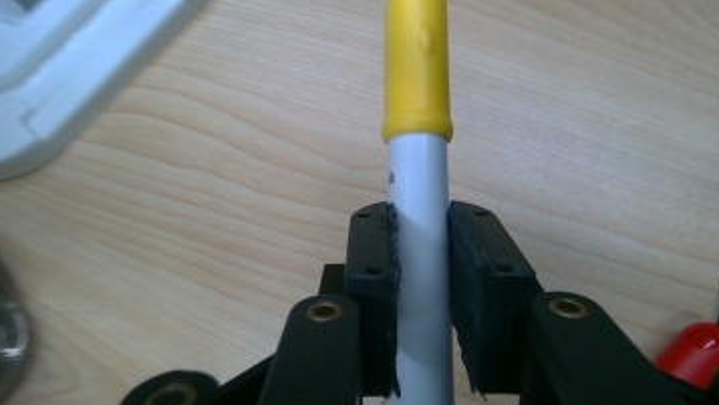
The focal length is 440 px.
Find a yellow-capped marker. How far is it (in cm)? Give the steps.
Position in the image: (417, 57)
Opposite edges: (385, 53), (448, 53)
Span in pixels = 448 - 385 = 63 px
Physical span ~ 1.5 cm
Distance = focal length * physical span / span in pixels = 440 * 1.5 / 63 = 10.5 cm
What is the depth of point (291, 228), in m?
0.18
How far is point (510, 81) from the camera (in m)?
0.19
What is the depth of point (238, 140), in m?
0.20
